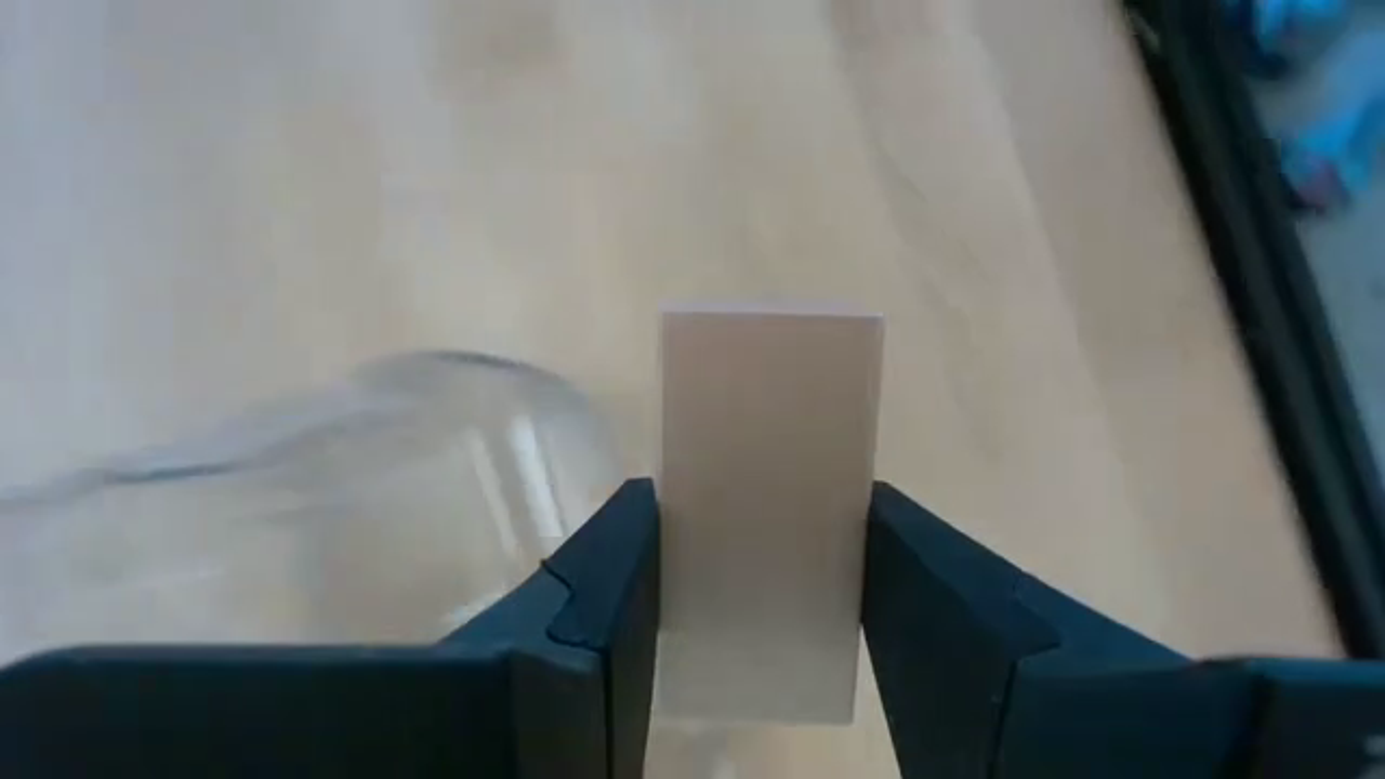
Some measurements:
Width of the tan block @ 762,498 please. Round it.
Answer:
I'd put it at 3 cm.
